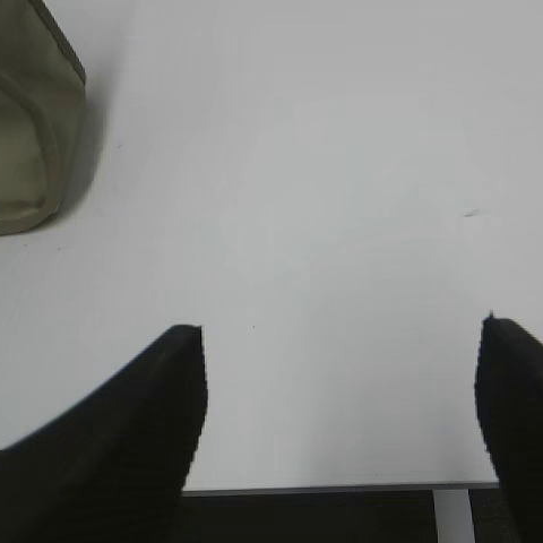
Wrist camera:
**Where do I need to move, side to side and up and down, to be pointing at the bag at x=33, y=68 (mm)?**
216mm left and 26mm up

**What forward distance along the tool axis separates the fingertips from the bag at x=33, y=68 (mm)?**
326mm

